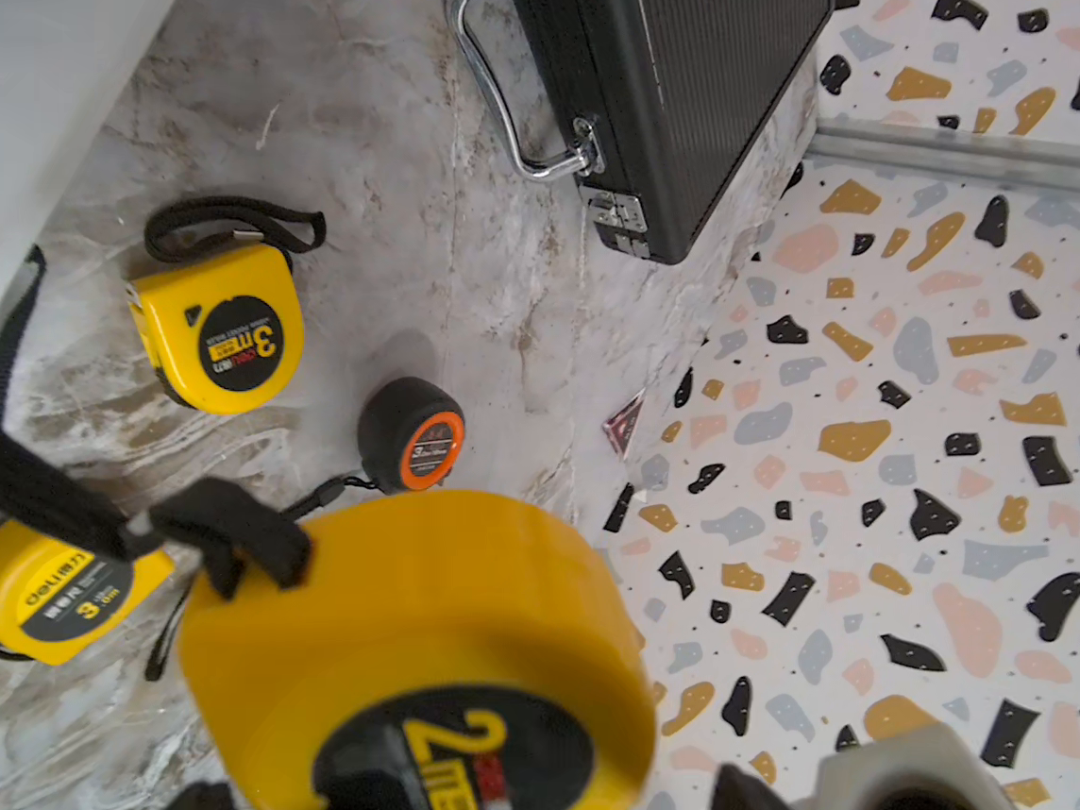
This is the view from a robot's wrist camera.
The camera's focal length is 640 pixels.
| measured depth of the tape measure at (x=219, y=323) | 23.4 centimeters |
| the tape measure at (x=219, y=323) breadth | 6.3 centimeters |
